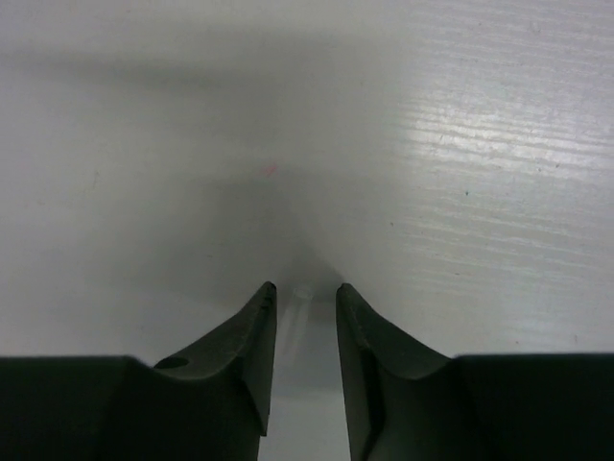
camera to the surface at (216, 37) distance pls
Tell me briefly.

0.130 meters or so.

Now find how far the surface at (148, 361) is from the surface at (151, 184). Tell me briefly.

Just about 0.081 meters.

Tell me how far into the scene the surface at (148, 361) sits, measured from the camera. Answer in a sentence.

The surface at (148, 361) sits about 0.170 meters away.

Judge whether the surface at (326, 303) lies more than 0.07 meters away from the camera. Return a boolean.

True

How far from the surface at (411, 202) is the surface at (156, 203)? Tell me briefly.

~0.098 meters

